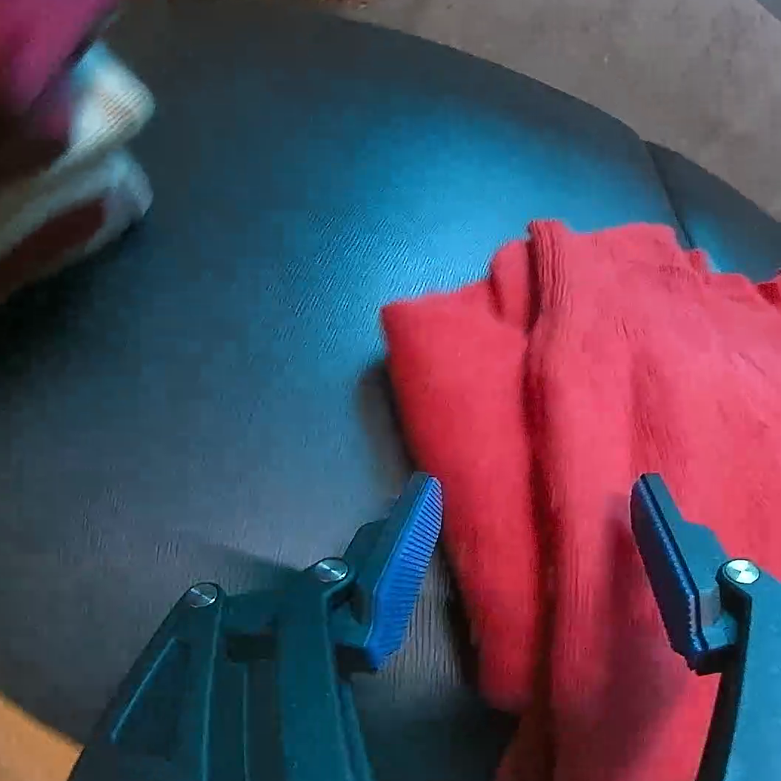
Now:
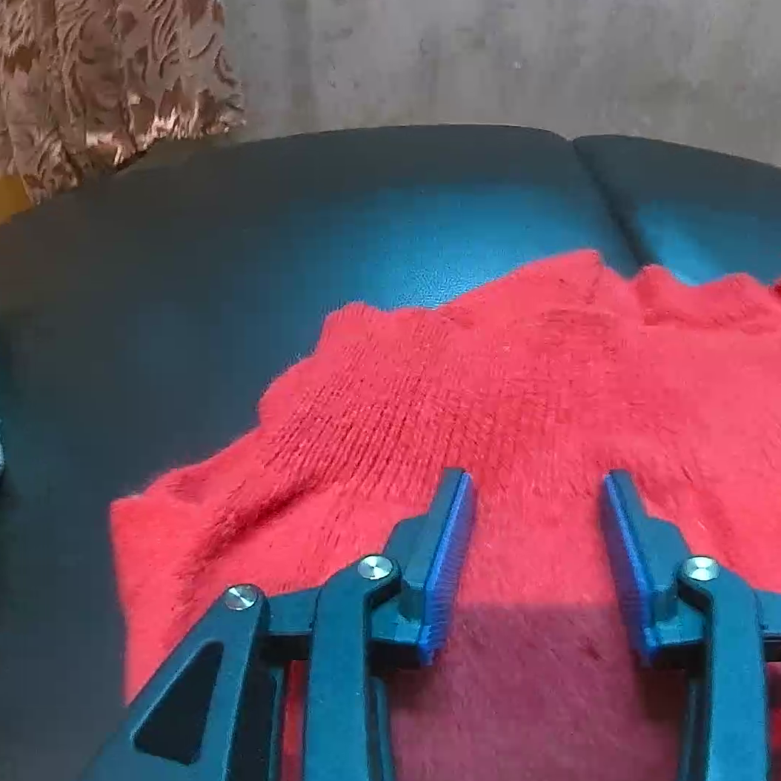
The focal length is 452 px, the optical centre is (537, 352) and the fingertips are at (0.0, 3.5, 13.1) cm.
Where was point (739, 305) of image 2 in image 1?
[742, 292]
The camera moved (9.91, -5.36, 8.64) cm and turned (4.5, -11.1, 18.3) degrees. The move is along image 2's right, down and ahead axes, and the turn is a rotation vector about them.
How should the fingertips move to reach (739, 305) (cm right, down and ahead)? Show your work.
Same point in image 1: (742, 292)
Lens distortion: too large to triangulate
Depth by eye ≈ 20.8 cm
Right of the camera ≈ 10.1 cm
Down from the camera ≈ -2.3 cm
Offset = (right, down, depth) - fingertips = (10.1, -2.3, 20.8) - (0.0, 3.5, 13.1) = (10.1, -5.8, 7.7) cm
Would closing now pinch that exact spot? no
